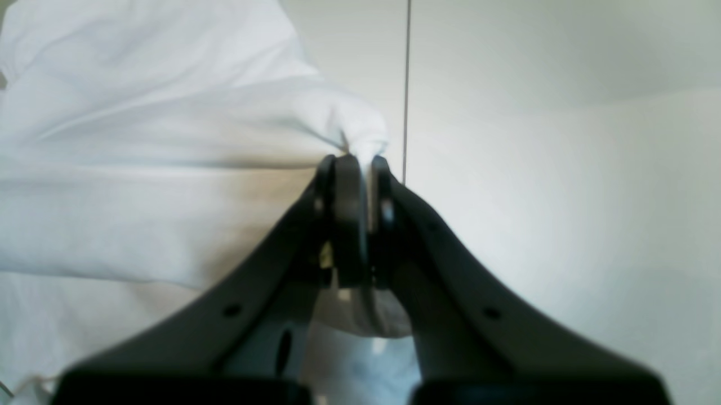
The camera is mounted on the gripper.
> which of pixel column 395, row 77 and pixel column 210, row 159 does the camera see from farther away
pixel column 395, row 77
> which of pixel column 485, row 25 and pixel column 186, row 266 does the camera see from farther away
pixel column 485, row 25
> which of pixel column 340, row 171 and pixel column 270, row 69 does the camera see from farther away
pixel column 270, row 69
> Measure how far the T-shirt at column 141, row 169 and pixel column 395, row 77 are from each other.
about 13.3 cm
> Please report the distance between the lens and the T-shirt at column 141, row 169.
about 14.3 cm
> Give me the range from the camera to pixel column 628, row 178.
about 14.9 cm
